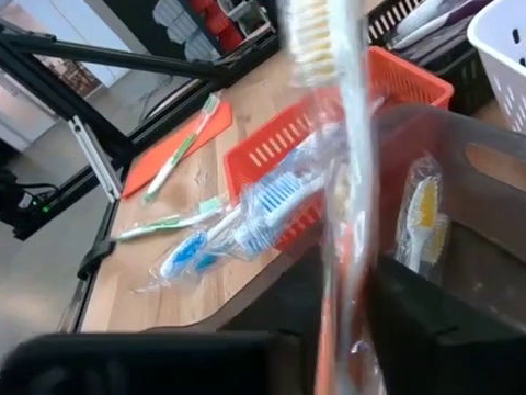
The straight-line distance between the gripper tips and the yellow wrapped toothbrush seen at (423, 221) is 0.075 m.
